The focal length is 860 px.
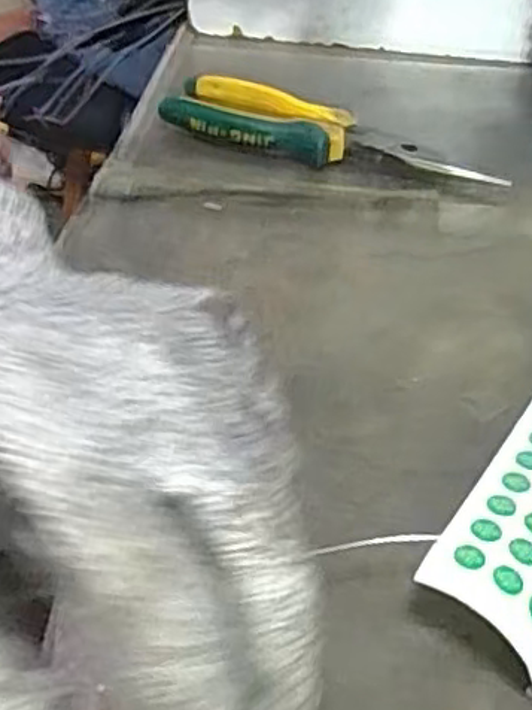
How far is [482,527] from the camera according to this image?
0.274 metres

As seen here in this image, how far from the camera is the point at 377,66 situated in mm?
561

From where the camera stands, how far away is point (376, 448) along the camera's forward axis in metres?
0.332

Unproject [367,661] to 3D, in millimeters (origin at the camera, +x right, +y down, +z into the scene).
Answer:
(32, 95, 268)

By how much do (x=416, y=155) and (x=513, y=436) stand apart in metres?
0.204

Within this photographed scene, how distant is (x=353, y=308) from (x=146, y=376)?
9.83 inches

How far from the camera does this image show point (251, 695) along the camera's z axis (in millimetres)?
147

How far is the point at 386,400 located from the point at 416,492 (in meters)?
0.044

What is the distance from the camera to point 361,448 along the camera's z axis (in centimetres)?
33.2

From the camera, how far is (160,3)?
61.0 cm

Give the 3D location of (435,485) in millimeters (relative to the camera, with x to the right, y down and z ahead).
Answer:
(64, 48, 320)

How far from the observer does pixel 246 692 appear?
0.146 m

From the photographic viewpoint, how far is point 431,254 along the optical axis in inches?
16.56

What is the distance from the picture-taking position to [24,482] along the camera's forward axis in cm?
14.0

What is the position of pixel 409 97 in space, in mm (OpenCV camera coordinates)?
(90, -161, 532)

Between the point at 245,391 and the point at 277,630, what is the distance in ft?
0.156

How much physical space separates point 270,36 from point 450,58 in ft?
0.411
